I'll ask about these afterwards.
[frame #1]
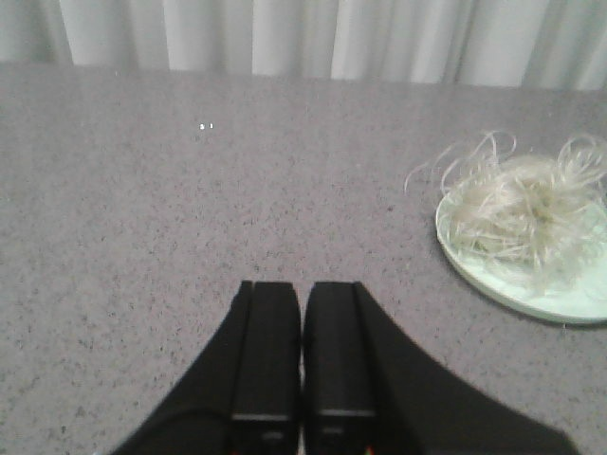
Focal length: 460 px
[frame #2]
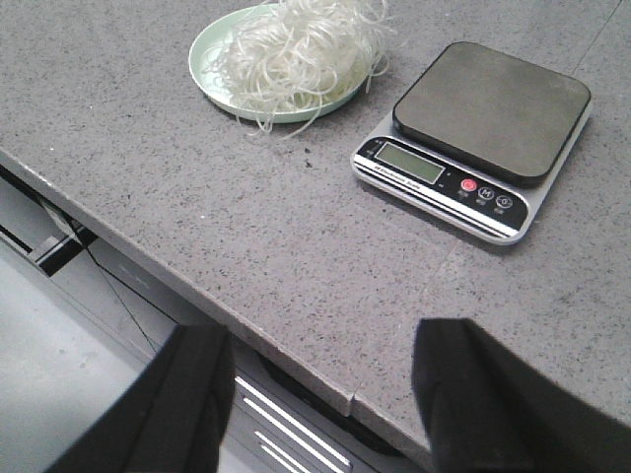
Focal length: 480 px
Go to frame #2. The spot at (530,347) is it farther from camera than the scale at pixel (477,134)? no
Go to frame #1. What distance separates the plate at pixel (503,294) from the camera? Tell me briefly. 37.1 cm from the camera.
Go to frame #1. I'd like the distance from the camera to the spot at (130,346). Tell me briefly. That's 33.9 cm.
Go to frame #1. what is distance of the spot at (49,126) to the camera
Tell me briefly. The spot at (49,126) sits about 58.6 cm away.
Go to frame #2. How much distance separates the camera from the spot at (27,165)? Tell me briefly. Approximately 42.4 cm.
